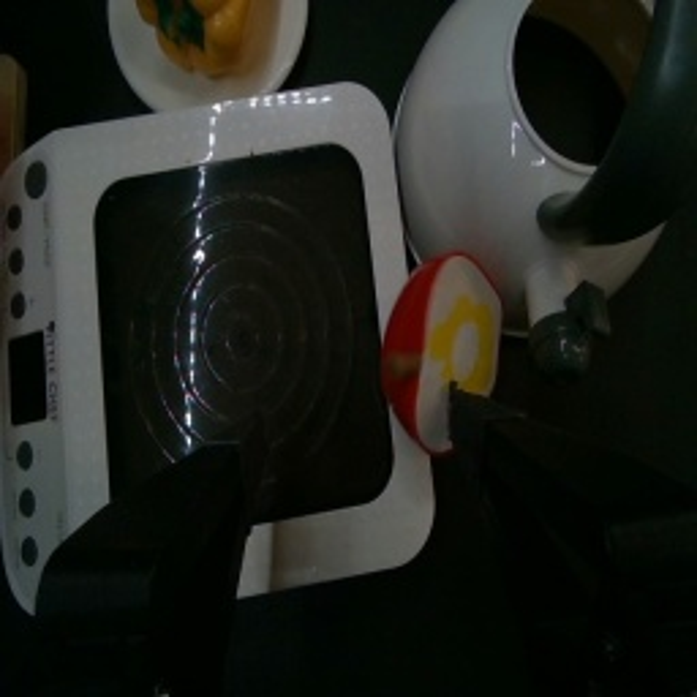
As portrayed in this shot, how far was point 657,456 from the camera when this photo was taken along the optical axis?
0.212 metres

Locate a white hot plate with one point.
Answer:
[219,330]

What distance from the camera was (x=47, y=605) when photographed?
69 millimetres

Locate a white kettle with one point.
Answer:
(532,123)

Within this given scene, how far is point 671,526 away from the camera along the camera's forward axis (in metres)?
0.071
